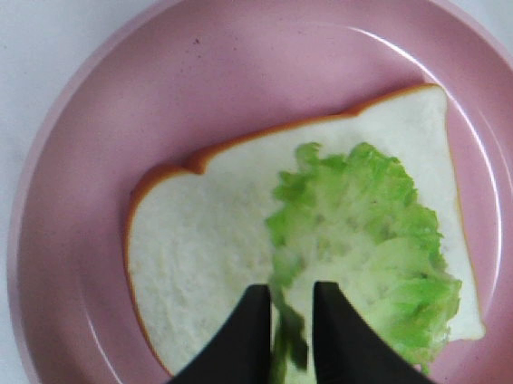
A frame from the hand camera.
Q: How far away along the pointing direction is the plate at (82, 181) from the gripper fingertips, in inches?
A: Still 1.8 inches.
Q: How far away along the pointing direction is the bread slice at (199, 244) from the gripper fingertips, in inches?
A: Still 1.4 inches.
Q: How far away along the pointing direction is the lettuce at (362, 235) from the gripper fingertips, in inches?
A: Still 1.7 inches.
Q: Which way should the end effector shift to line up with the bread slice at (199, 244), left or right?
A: Left, that's it.
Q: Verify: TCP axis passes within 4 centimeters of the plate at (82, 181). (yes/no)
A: No
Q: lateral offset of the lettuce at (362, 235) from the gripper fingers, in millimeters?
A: Maybe 28 millimeters right.
